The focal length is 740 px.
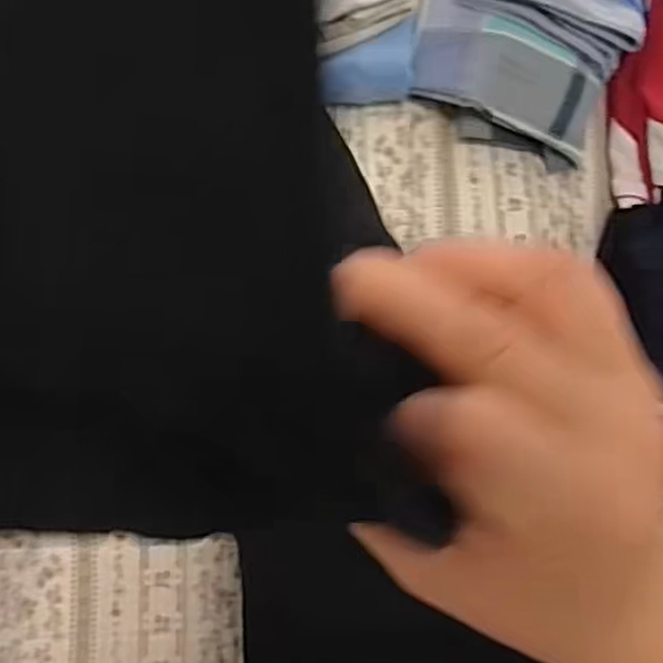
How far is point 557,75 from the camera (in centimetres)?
61.6

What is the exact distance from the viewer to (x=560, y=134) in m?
0.62

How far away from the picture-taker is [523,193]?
64.8 cm

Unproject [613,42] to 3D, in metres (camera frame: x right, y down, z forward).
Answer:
(0.227, -0.239, 0.611)

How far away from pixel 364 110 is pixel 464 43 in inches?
3.74

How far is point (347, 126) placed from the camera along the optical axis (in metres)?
0.62

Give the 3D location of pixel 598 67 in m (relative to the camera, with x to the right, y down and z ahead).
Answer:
(0.221, -0.223, 0.627)

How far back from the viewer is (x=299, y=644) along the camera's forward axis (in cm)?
59.9

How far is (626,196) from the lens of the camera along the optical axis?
659 mm

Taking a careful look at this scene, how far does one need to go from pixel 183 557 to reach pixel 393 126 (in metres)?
0.39

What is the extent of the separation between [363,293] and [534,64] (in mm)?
511

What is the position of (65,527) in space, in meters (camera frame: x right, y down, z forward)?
(-0.206, 0.148, 0.569)

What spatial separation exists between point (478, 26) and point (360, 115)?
11.6cm

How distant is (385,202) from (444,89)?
0.337ft

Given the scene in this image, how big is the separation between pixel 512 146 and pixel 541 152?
0.03 metres

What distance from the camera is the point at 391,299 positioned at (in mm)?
173

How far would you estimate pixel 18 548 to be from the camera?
55.8cm

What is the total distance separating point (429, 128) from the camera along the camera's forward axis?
63.4cm

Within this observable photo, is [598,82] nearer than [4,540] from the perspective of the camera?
No
